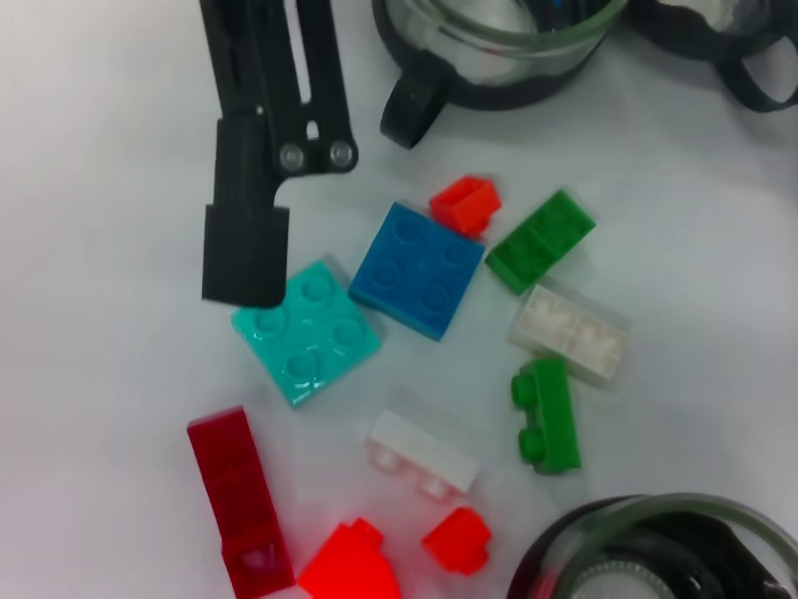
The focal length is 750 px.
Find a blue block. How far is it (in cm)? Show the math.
Pixel: (414, 275)
Edge pixels: (393, 317), (439, 226)
Size in pixels = √((439 − 393)² + (317 − 226)²) = 102 px
True size ≈ 3.1 cm
Depth = focal length × true size ÷ size in pixels = 750 × 3.1 ÷ 102 = 22.8 cm
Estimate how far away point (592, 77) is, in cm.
25.7
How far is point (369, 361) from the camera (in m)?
0.222
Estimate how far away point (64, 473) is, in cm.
20.4
